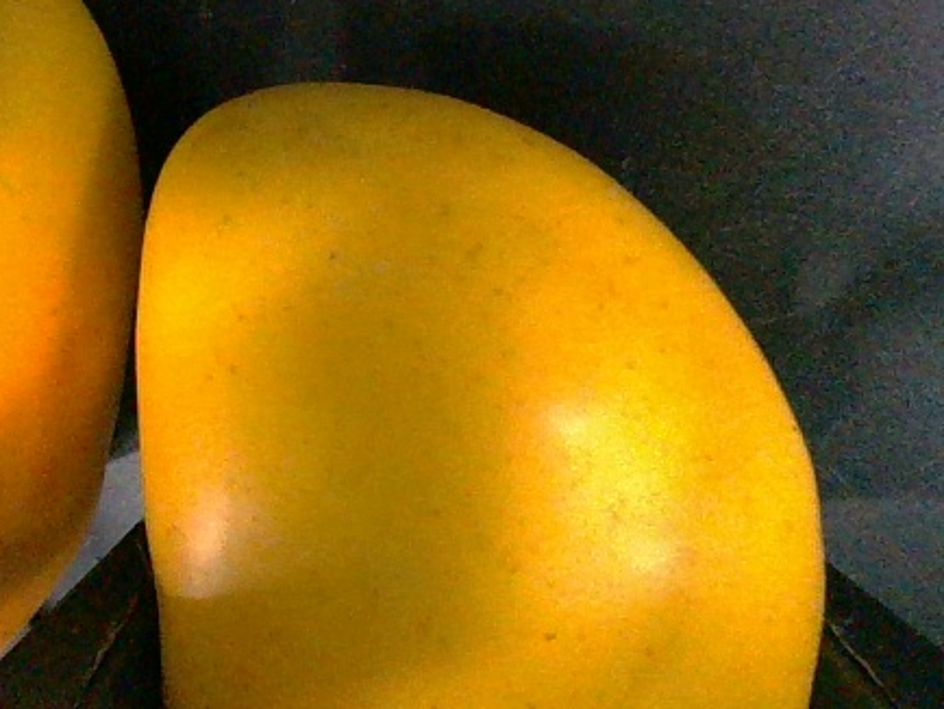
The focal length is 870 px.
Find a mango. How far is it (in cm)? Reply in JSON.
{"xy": [473, 481], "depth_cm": 6.3}
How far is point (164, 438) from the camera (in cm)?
7.0
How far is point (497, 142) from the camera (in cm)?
7.2
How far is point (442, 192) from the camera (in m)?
0.067
